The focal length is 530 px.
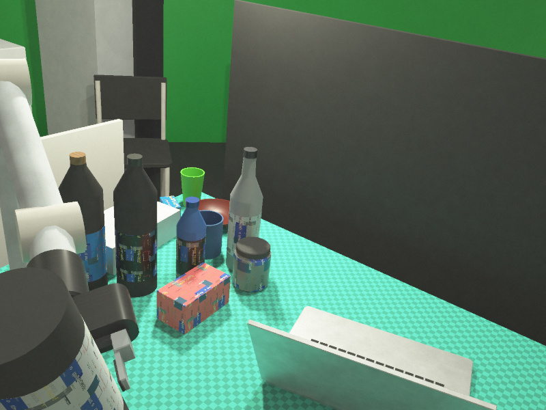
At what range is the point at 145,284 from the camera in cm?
115.5

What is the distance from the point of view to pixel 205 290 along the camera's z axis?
3.571 feet

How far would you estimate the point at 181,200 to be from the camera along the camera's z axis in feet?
5.219

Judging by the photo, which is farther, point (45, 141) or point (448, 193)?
point (45, 141)

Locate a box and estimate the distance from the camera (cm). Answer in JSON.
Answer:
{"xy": [192, 297], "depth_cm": 106.2}

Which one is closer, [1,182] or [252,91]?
[1,182]

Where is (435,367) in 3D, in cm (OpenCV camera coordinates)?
(31.6, 31.6, 103.5)

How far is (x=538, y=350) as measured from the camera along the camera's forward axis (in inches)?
44.46

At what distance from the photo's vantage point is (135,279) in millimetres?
1138

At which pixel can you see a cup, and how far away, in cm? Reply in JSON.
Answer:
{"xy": [192, 182], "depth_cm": 150.5}

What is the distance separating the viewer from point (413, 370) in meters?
1.024

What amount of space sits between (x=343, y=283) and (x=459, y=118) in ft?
1.562

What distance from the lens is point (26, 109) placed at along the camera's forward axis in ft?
2.443

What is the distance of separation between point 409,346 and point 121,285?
0.699 metres

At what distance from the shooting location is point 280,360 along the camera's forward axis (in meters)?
0.863

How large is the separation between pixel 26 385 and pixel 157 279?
0.831 metres

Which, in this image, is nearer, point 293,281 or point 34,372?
point 34,372

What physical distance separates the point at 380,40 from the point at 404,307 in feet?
2.119

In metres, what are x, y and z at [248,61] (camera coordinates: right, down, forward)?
(-0.074, -0.425, 1.579)

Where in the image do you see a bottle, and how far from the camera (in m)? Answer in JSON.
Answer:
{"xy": [190, 238], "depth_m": 1.149}
